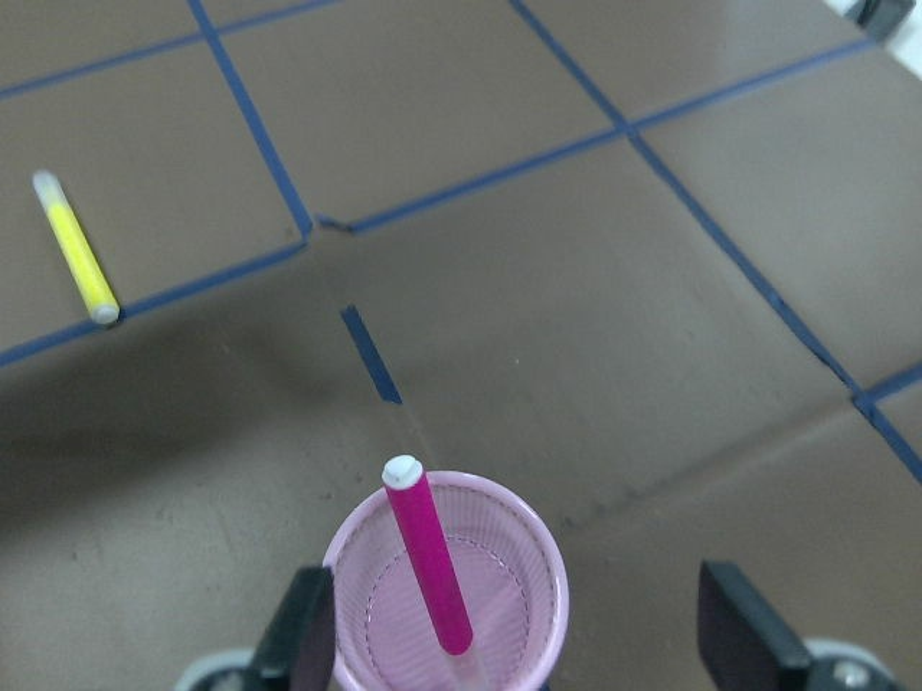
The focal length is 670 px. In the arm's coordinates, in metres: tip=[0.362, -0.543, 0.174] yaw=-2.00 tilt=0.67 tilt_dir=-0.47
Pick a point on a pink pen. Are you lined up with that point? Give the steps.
Pink pen: at (405, 475)
Where the gripper would land if lowered straight down: (485, 682)
Offset right in the picture ~ -0.031 m
Offset up in the picture ~ 0.054 m
Picture right, in the arm's axes = (cos(yaw), sin(yaw)) = (cos(-2.00), sin(-2.00)) = (-0.416, -0.909)
Picture up, in the arm's axes = (-sin(yaw), cos(yaw)) = (0.909, -0.416)
Move = offset right * picture right + offset up * picture up = -0.031 * (-0.416, -0.909) + 0.054 * (0.909, -0.416) = (0.062, 0.006) m
Goal = tip + move = (0.362, -0.543) + (0.062, 0.006) = (0.424, -0.537) m
Length of the move = sqrt(0.062**2 + 0.006**2) = 0.062 m
Lined up (within 0.02 m)? 0.062 >= 0.02, so no
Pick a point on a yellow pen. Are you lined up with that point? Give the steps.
Yellow pen: at (94, 288)
Where the gripper would land if lowered straight down: (485, 682)
Offset right in the picture ~ -0.230 m
Offset up in the picture ~ 0.215 m
Picture right, in the arm's axes = (cos(yaw), sin(yaw)) = (cos(-2.00), sin(-2.00)) = (-0.416, -0.909)
Picture up, in the arm's axes = (-sin(yaw), cos(yaw)) = (0.909, -0.416)
Move = offset right * picture right + offset up * picture up = -0.230 * (-0.416, -0.909) + 0.215 * (0.909, -0.416) = (0.291, 0.120) m
Goal = tip + move = (0.362, -0.543) + (0.291, 0.120) = (0.653, -0.423) m
Length of the move = sqrt(0.291**2 + 0.120**2) = 0.315 m
Lined up (within 0.02 m)? 0.315 >= 0.02, so no
